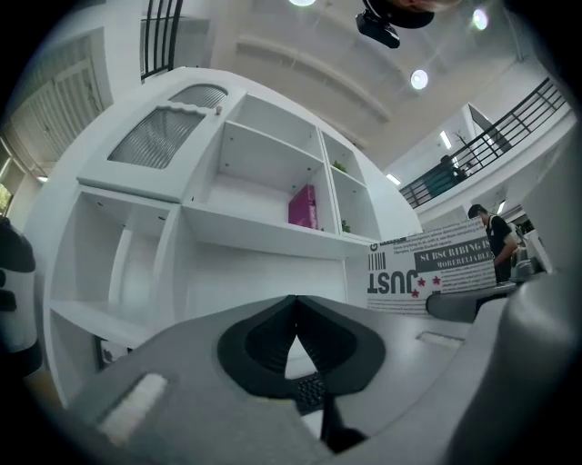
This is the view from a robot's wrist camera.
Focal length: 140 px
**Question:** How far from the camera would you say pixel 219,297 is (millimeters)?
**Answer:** 400 millimeters.

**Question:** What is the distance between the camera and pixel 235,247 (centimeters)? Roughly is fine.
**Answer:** 46 centimeters.

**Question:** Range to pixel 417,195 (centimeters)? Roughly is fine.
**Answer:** 333 centimeters.

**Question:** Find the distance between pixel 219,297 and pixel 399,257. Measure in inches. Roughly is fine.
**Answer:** 19 inches.

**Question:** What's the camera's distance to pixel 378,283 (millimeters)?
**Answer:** 183 millimeters.

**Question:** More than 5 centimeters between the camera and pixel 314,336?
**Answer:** Yep.

